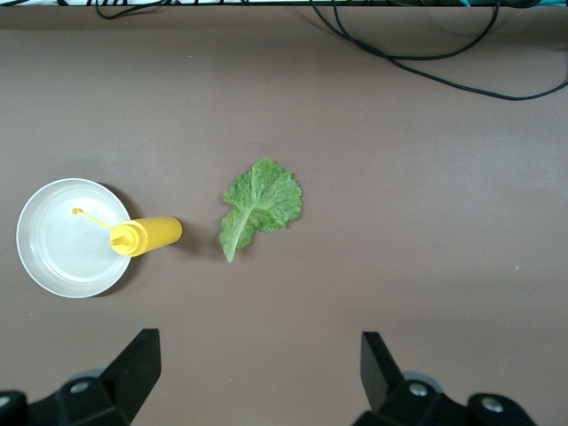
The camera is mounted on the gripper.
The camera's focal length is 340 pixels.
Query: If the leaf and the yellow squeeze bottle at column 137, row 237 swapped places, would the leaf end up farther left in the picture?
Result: yes
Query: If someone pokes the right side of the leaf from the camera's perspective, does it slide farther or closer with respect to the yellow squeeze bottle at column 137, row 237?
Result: closer
